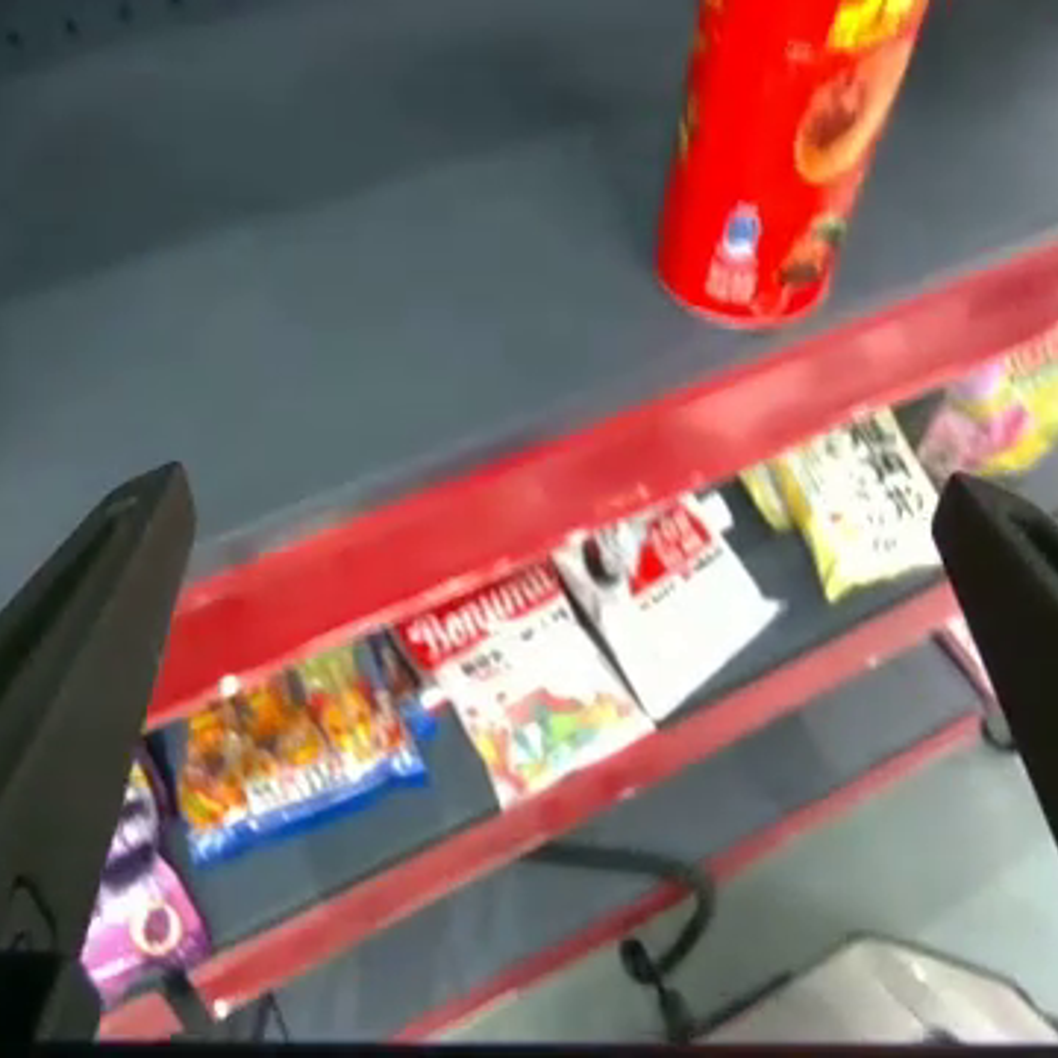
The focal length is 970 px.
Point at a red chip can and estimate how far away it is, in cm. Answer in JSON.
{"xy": [797, 60], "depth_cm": 26.5}
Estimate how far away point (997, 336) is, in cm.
38.0
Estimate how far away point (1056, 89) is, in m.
0.424
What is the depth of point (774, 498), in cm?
78.8
